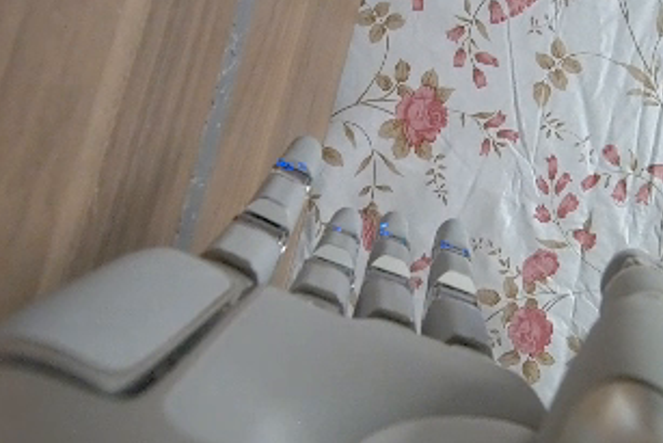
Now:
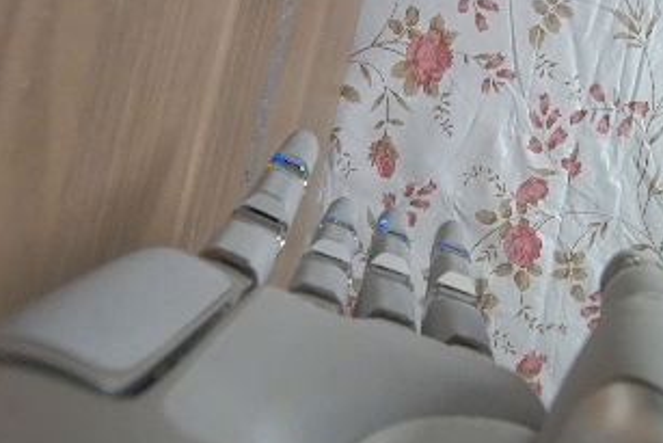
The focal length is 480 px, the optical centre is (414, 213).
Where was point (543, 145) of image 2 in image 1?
[551, 214]
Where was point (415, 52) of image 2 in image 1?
[406, 111]
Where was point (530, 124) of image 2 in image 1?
[536, 190]
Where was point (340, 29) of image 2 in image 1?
[316, 85]
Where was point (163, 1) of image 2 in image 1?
out of view
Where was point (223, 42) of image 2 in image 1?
[103, 107]
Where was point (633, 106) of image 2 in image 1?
[653, 170]
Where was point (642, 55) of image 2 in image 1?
[660, 113]
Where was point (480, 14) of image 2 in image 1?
[478, 68]
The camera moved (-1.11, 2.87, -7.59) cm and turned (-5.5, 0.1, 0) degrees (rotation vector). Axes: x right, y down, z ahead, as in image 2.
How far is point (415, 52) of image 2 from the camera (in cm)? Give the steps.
Same point in image 1: (406, 111)
Lens distortion: small, but non-square pixels can throw off triangulation
Depth by eye: about 58.7 cm
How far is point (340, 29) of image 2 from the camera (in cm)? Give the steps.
Same point in image 1: (316, 85)
Lens distortion: small, but non-square pixels can throw off triangulation
Depth by eye: about 47.9 cm
